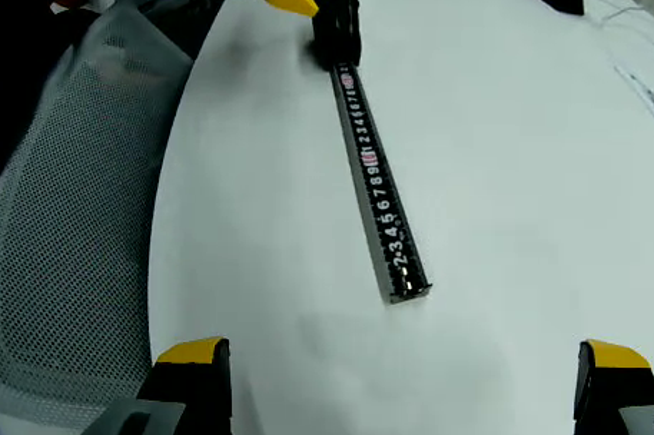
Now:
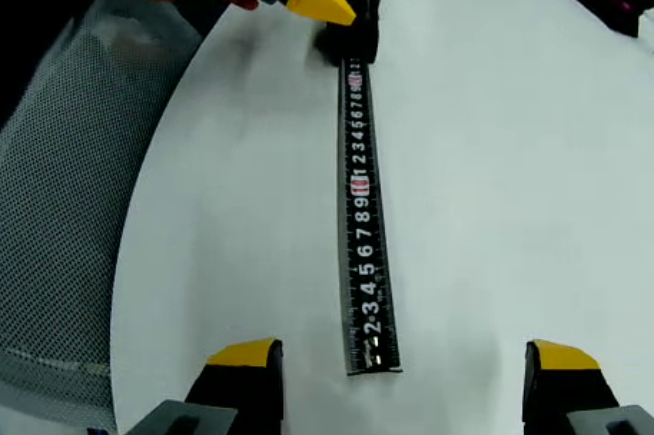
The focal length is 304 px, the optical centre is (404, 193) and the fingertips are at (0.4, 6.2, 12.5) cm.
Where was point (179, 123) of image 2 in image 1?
[190, 128]
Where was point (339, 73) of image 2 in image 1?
[333, 70]
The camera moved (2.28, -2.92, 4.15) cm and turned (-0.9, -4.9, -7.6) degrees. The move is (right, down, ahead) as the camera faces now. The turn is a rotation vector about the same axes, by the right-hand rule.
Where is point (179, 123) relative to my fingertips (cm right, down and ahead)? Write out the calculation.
Same point in image 1: (190, 128)
Lens distortion: too large to triangulate
Depth ≈ 22.1 cm
Right of the camera ≈ -21.0 cm
Down from the camera ≈ -6.5 cm
Offset = (right, down, depth) - fingertips = (-21.0, -6.5, 22.1) - (0.4, 6.2, 12.5) = (-21.4, -12.7, 9.6) cm
Is that point where the fingertips would close? no
